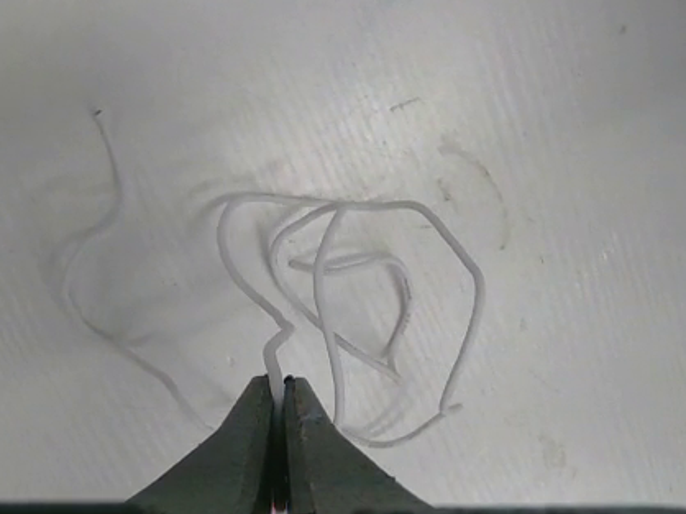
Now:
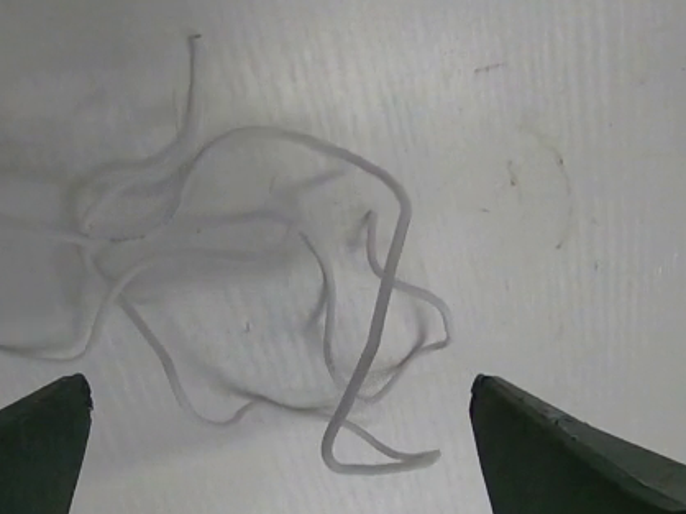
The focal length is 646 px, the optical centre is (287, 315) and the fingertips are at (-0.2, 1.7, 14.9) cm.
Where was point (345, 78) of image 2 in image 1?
[278, 134]
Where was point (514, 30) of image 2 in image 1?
[418, 69]
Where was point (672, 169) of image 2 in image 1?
[592, 163]
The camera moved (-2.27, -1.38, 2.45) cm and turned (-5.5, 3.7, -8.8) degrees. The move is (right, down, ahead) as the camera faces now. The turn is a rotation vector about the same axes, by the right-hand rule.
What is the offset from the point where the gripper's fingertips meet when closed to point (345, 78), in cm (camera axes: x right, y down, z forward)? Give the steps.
Match in image 1: (278, 134)
Lens distortion: small
With the camera's turn undone = (278, 134) rotated by (5.5, -3.7, 8.8) degrees = (269, 62)
Parallax in x = 269 - 345 = -76 px
Pixels from centre = 269 - 287 = -18 px
Depth = (focal length × move right - pixels from centre × move ahead) / parallax = (646 × (-2.27) - (-18) × 2.45) / (-76) = (-1466.42 - (-44.1)) / (-76) = -1422.32 / (-76) = 18.7 cm
Right of the camera = (x - centre x) × depth / focal length = (345 - 287) × 18.7 / 646 = 1.7 cm
Down from the camera = (y - centre y) × depth / focal length = (78 - 315) × 18.7 / 646 = -6.9 cm
Offset = (right, down, depth) - fingertips = (1.7, -6.9, 18.7) - (-0.2, 1.7, 14.9) = (1.9, -8.6, 3.8) cm
Between the fingers? no
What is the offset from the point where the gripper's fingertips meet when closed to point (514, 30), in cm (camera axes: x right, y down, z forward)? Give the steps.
Match in image 1: (418, 69)
Lens distortion: small
With the camera's turn undone = (418, 69) rotated by (5.5, -3.7, 8.8) degrees = (421, 20)
Parallax in x = 421 - 514 = -93 px
Pixels from centre = 421 - 287 = 134 px
Depth = (focal length × move right - pixels from centre × move ahead) / parallax = (646 × (-2.27) - 134 × 2.45) / (-93) = (-1466.42 - 328.3) / (-93) = -1794.72 / (-93) = 19.3 cm
Right of the camera ≈ 6.9 cm
Down from the camera ≈ -8.7 cm
Offset = (right, down, depth) - fingertips = (6.9, -8.7, 19.3) - (-0.2, 1.7, 14.9) = (7.1, -10.4, 4.4) cm
Between the fingers? no
